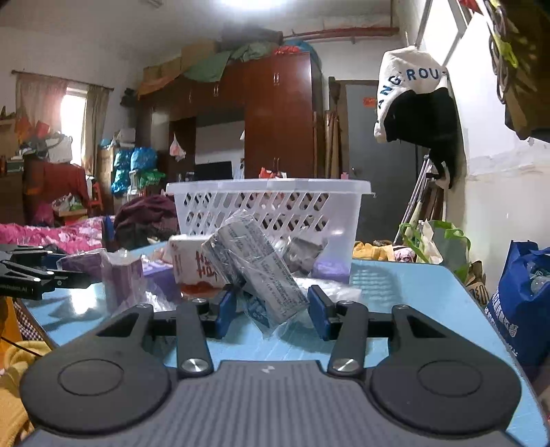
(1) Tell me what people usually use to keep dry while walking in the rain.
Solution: People usually use an umbrella or a raincoat to keep dry in the rain.
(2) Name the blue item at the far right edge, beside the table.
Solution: A blue patterned bag
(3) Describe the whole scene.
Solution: A cluttered room has a blue-topped table covered with assorted packages and a large white slotted container. Dark mechanical parts fill the bottom of the view. Behind the table are wooden cupboards with things piled on top, and cloth items hang on the right.
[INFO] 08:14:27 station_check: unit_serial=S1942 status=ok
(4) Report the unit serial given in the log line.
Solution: The unit serial is S1942.
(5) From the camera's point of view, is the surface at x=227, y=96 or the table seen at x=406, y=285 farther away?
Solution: The surface at x=227, y=96
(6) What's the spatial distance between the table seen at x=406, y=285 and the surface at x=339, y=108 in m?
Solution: Around 2.87 meters
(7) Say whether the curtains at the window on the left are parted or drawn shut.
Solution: The curtains are parted, letting bright light in.
